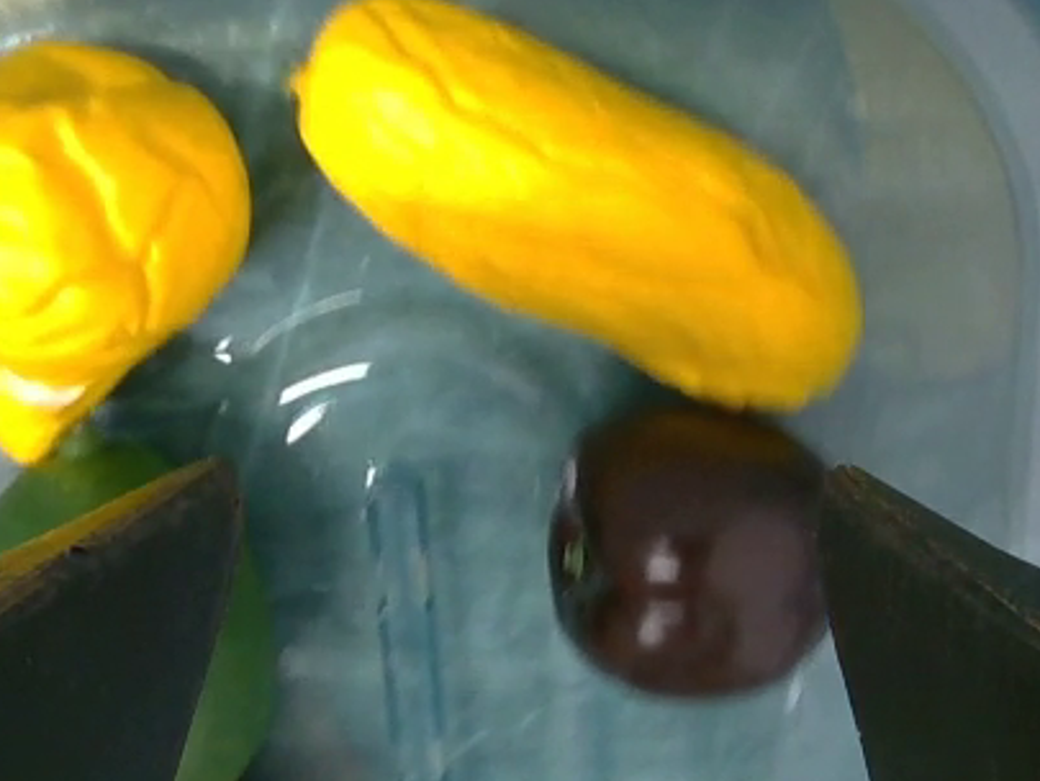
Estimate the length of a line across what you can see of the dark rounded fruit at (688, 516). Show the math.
True size ≈ 5.8 cm
Endpoints: (688, 407), (688, 694)
Apparent size = 694 − 407 = 287 px
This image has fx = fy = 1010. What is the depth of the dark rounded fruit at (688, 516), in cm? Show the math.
Distance = focal length × true size / apparent size = 1010 × 5.8 / 287 = 20.4 cm
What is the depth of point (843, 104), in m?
0.222
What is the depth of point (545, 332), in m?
0.236
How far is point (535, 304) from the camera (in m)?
0.194
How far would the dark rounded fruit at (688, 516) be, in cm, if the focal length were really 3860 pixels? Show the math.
Distance = focal length × true size / apparent size = 3860 × 5.8 / 287 = 78.0 cm
